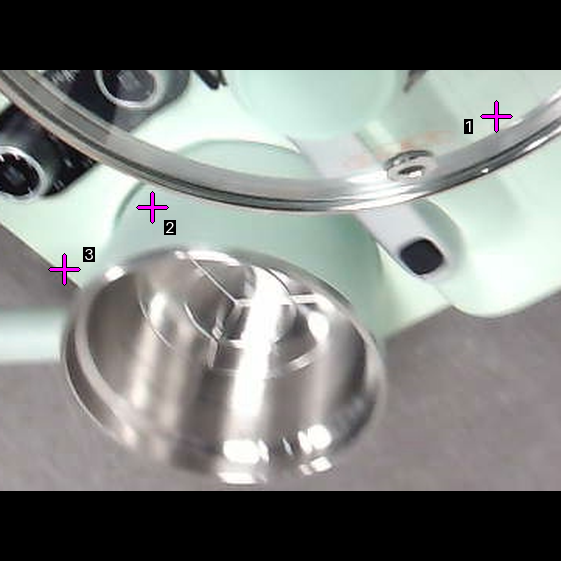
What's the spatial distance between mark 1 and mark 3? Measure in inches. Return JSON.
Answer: {"estimate_in": 10}
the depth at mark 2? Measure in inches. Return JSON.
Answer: {"estimate_in": 14}
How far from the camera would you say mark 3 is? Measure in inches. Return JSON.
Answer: {"estimate_in": 17}
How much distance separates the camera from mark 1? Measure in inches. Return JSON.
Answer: {"estimate_in": 12}
